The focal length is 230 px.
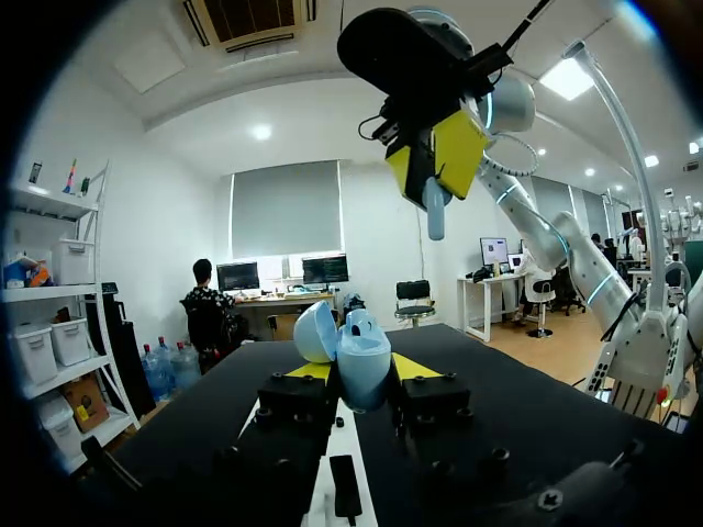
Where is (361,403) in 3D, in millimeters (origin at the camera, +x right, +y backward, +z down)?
(0, -95, 63)

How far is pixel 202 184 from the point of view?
7.968 feet

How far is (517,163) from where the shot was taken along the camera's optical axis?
2.81 m

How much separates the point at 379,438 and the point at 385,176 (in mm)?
3153

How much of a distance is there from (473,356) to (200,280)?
7.043 ft

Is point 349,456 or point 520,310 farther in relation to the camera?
point 520,310

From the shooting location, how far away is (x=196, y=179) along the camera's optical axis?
7.411 ft

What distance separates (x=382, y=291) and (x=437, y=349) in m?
2.41

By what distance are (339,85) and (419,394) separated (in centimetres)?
208.3

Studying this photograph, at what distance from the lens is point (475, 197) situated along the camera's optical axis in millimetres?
2949

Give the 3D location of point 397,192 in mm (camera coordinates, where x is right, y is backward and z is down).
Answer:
(468, -3005, -1023)

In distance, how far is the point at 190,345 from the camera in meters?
1.56

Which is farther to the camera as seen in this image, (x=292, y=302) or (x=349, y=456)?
(x=292, y=302)

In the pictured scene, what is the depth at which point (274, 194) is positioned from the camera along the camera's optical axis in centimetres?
285.8

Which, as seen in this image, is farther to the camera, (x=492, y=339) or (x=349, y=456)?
(x=492, y=339)

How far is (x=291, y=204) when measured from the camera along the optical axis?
9.435ft

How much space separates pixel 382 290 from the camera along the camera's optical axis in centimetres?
292.3
